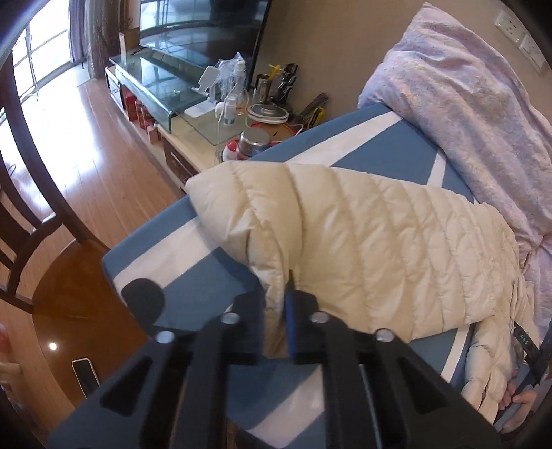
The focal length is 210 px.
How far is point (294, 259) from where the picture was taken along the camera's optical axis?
0.123 meters

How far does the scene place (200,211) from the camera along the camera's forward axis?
0.429 feet

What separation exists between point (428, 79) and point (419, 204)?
12.39 inches

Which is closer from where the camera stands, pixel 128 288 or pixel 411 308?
pixel 128 288

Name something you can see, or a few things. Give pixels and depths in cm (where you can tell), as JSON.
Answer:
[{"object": "cream puffer jacket", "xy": [362, 241], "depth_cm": 14.6}, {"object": "low cabinet", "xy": [193, 145], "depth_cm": 61.4}, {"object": "TV", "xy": [200, 27]}, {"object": "crumpled lilac duvet", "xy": [465, 103]}]

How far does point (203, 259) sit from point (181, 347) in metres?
0.074

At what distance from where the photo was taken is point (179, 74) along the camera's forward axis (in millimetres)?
759

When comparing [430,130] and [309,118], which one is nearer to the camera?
[430,130]

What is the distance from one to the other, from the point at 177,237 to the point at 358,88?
0.664 meters

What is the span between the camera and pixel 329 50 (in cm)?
48.3

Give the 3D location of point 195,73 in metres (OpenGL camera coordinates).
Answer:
(-0.353, 0.676, -0.716)

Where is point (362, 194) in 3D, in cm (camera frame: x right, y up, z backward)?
(7.4, 2.6, -16.9)

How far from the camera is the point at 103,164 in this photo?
0.886m

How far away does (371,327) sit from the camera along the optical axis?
0.398 ft

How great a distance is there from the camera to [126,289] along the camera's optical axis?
0.361 ft

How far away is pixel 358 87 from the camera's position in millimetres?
519

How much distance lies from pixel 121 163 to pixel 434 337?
1338 mm
